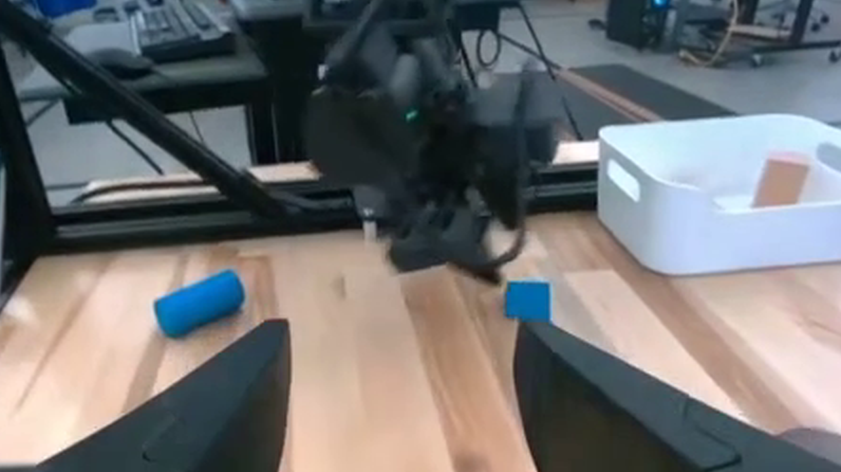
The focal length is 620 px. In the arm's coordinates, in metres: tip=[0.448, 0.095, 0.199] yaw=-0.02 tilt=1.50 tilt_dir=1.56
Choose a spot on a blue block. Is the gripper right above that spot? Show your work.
Blue block: pixel (526, 296)
Spot straight below the gripper: below the picture
Error right in the picture ≈ 0.103 m
Error up in the picture ≈ 0.300 m
Picture right, in the arm's axes = (cos(yaw), sin(yaw)) = (cos(-0.02), sin(-0.02)) = (1.000, -0.020)
Picture up, in the arm's axes = (-sin(yaw), cos(yaw)) = (0.020, 1.000)
Move = error right × picture right + error up × picture up = 0.103 × (1.000, -0.020) + 0.300 × (0.020, 1.000) = (0.109, 0.298) m
Target = tip + move = (0.448, 0.095) + (0.109, 0.298) = (0.557, 0.393) m
Length of the move = √(0.109² + 0.298²) = 0.317 m
Lined up (within 0.02 m)? 0.317 ≥ 0.02, so no
